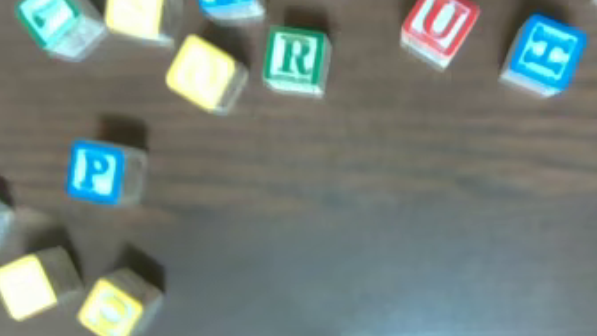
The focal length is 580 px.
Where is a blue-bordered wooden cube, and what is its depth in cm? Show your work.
Position in the image: (548, 48)
Endpoints: (531, 89), (557, 23)
Span in the image = √((557 - 531)² + (89 - 23)²) = 71 px
Physical span ≈ 3.4 cm
Depth = focal length · physical span / span in the image = 580 · 3.4 / 71 = 27.8 cm
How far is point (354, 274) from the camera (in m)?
0.341
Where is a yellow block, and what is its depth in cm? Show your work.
Position in the image: (201, 72)
Endpoints: (176, 59), (229, 88)
Span in the image = √((229 - 176)² + (88 - 59)²) = 60 px
Physical span ≈ 3.2 cm
Depth = focal length · physical span / span in the image = 580 · 3.2 / 60 = 30.9 cm
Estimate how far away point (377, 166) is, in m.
0.334
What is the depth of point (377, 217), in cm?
33.6
